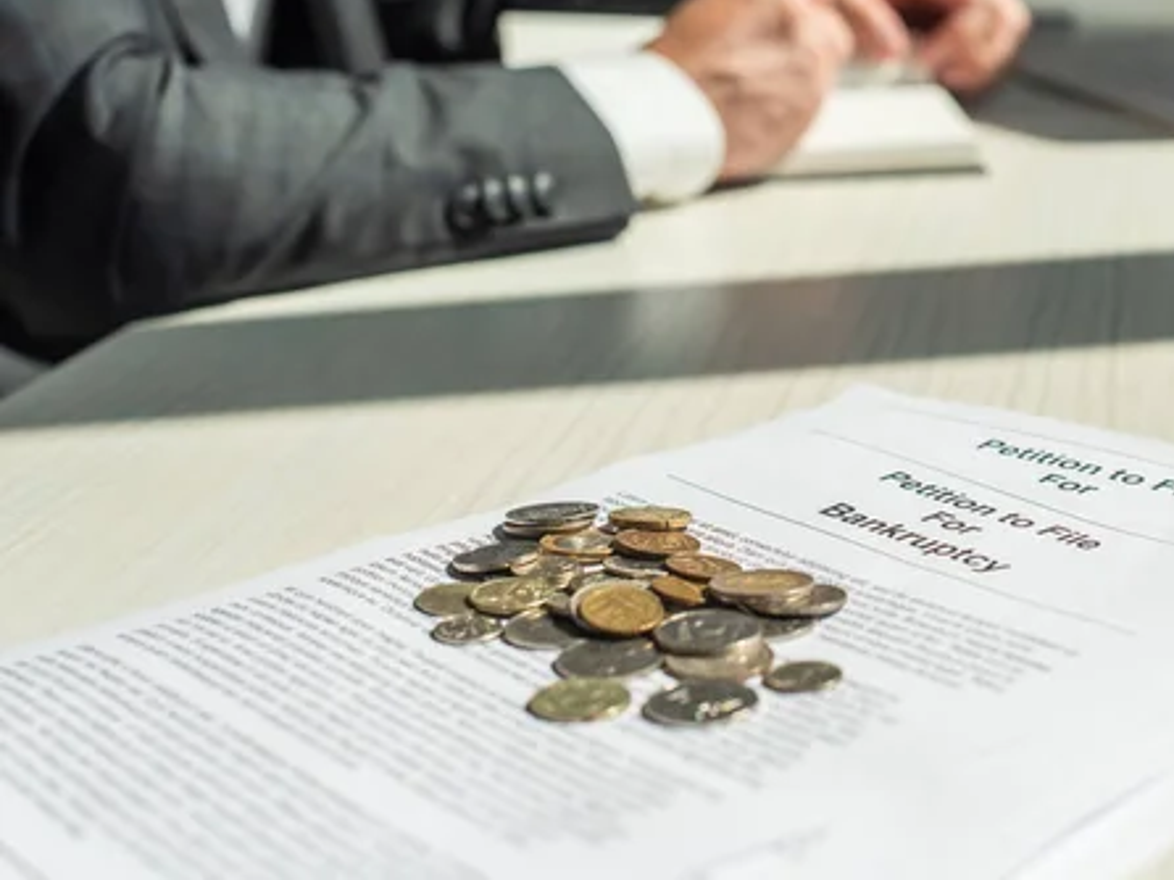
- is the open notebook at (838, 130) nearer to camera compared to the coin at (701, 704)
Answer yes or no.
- no
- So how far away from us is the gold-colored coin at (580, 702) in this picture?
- About 64.7 centimeters from the camera.
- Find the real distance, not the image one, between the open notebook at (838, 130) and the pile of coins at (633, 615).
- Estimated: 59.2 centimeters.
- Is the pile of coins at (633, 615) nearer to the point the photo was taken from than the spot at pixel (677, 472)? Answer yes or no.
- yes
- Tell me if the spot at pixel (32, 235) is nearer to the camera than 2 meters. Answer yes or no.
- yes
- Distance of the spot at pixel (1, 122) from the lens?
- Around 104.0 centimeters.
